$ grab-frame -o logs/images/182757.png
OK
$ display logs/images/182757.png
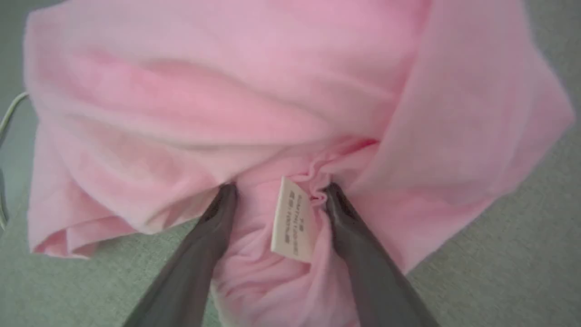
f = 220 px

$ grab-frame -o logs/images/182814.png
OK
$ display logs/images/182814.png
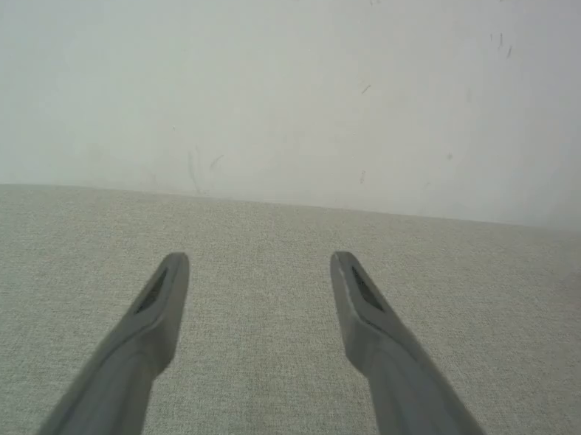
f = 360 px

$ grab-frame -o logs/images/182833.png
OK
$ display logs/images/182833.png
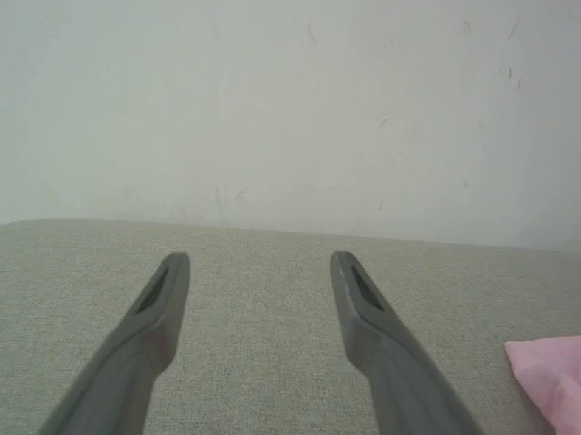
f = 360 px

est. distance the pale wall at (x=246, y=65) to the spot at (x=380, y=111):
200 mm.
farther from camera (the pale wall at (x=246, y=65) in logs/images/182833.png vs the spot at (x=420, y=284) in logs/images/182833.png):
The pale wall at (x=246, y=65) in logs/images/182833.png.
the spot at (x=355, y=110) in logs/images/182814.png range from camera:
515 mm.
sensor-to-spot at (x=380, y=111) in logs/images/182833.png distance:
523 mm.
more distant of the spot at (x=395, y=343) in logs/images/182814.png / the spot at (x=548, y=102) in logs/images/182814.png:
The spot at (x=548, y=102) in logs/images/182814.png.
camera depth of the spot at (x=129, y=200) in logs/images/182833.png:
577 mm.
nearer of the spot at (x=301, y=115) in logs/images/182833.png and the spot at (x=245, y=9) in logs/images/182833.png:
The spot at (x=245, y=9) in logs/images/182833.png.
